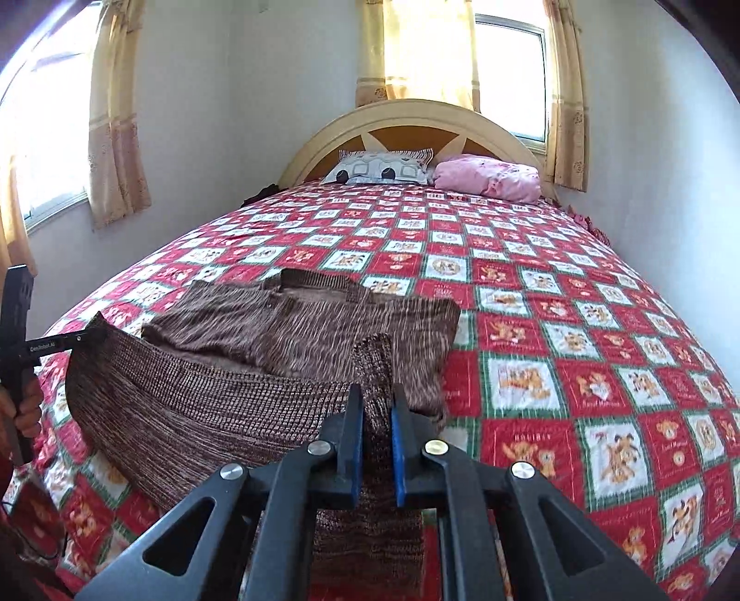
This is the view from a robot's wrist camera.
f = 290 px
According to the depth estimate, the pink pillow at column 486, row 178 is 1.19m from the camera.
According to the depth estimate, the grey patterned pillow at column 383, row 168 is 1.40m from the camera.
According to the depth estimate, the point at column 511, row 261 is 0.53m from the camera.
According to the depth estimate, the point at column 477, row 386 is 0.25m from the camera.
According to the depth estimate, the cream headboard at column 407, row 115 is 1.42m from the camera.
